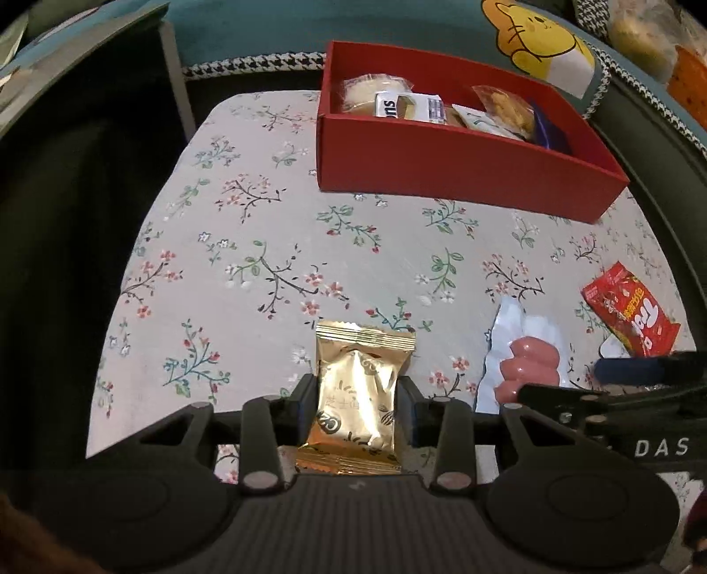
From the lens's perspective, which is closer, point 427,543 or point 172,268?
point 427,543

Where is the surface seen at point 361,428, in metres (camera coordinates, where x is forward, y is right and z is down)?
(0.142, 0.002, 0.055)

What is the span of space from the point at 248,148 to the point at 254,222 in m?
0.096

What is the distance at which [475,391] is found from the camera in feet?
0.626

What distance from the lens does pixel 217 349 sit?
0.188m

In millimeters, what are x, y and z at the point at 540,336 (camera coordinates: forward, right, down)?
(209, 130, 21)

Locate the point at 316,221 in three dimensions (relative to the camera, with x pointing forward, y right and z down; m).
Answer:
(0.234, -0.030, -0.062)

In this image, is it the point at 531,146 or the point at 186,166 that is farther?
the point at 186,166

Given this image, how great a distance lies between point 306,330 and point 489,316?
4.84 inches

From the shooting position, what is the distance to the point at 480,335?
20.7 centimetres

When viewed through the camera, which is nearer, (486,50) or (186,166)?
(186,166)

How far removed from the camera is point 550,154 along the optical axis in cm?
20.2

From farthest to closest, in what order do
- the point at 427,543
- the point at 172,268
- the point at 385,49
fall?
the point at 385,49, the point at 172,268, the point at 427,543

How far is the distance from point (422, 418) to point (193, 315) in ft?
0.523

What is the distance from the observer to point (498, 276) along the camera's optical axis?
8.99 inches

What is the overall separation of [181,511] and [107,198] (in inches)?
16.77

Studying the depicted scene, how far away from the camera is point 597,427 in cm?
9.4

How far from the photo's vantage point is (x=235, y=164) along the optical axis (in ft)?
0.847

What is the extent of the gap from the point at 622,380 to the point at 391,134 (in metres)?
0.231

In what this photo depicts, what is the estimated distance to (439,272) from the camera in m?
0.224

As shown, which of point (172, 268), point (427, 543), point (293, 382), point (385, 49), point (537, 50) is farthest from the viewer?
point (537, 50)

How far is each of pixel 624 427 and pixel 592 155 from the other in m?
0.305

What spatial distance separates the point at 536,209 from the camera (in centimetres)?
26.2
